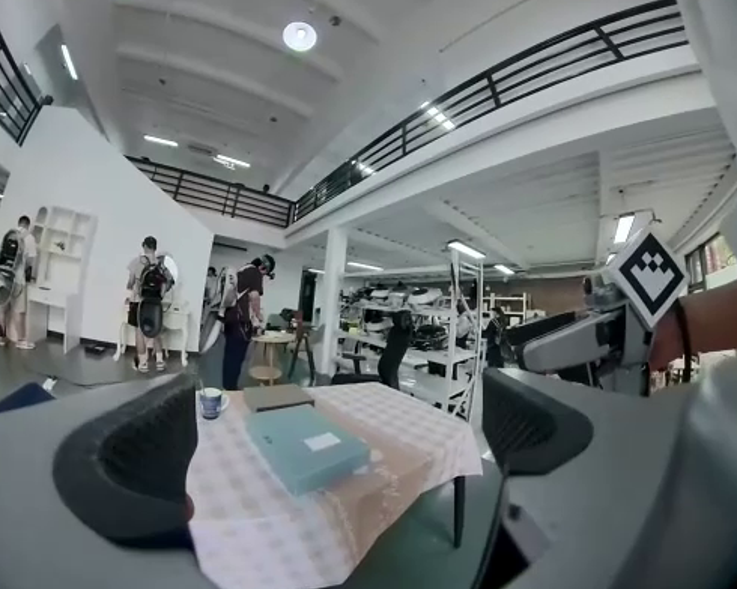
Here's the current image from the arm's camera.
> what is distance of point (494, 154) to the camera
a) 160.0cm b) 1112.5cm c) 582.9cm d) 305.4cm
a) 160.0cm
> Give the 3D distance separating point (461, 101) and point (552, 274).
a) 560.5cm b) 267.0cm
a) 560.5cm
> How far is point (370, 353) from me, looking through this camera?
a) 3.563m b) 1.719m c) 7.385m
a) 3.563m
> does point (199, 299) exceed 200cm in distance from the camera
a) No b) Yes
b) Yes
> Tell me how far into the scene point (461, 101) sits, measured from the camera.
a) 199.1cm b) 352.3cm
a) 199.1cm
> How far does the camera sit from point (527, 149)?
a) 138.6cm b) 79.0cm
a) 138.6cm
